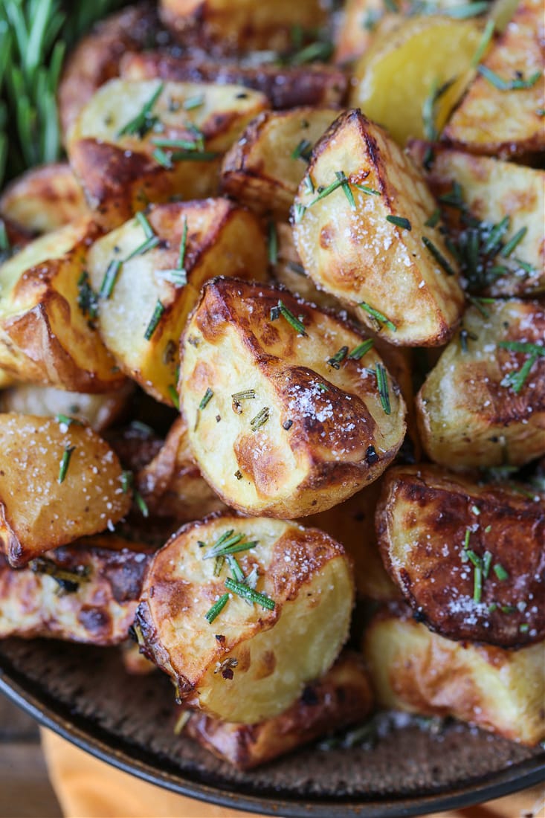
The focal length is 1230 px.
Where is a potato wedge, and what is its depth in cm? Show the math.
Position in the image: (283, 401)
Opposite edges: (201, 297), (354, 491)
Span in the image = sqrt((354 - 201)^2 + (491 - 297)^2) = 247 px
Real span: about 4.5 cm
Depth = focal length * real span / span in the image = 1230 * 4.5 / 247 = 22.4 cm
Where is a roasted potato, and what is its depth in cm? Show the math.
Position in the image: (375, 235)
Opposite edges: (326, 131), (428, 344)
Span in the image = sqrt((428 - 326)^2 + (344 - 131)^2) = 236 px
Real span: about 4.4 cm
Depth = focal length * real span / span in the image = 1230 * 4.4 / 236 = 22.9 cm
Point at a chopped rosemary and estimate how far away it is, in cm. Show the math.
Position in the image: (508, 82)
Opposite edges: (480, 74), (534, 83)
Span in the image = sqrt((534 - 480)^2 + (83 - 74)^2) = 55 px
Real span: about 1.1 cm
Depth = focal length * real span / span in the image = 1230 * 1.1 / 55 = 24.6 cm
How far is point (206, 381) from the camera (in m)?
0.23
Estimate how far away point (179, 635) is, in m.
0.23
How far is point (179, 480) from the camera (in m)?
0.25
